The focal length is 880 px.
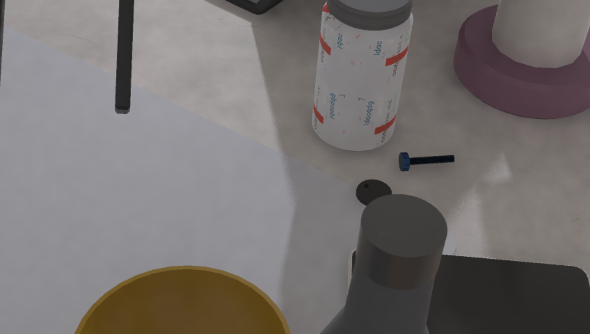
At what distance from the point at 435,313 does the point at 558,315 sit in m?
0.08

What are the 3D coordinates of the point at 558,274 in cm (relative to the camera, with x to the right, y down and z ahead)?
(17.5, 7.2, 58.8)

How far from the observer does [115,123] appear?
68.6 cm

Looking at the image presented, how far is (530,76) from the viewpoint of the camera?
70.7 cm

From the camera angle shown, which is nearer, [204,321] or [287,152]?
[204,321]

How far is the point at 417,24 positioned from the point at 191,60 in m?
0.21

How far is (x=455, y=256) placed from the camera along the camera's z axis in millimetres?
594

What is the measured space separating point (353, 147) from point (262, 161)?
6.9 cm

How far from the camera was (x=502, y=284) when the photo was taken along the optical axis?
1.899ft

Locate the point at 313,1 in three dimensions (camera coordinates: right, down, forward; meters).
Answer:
(0.017, -0.157, 0.834)

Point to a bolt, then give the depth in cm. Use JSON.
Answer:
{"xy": [424, 160], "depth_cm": 66.4}

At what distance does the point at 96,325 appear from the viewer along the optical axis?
512 millimetres

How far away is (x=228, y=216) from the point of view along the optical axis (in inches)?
24.41

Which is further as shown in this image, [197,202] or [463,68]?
[463,68]

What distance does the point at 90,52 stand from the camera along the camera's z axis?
0.75m

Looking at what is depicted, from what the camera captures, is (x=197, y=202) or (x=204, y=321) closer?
(x=204, y=321)

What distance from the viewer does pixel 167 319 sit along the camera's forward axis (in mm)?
539
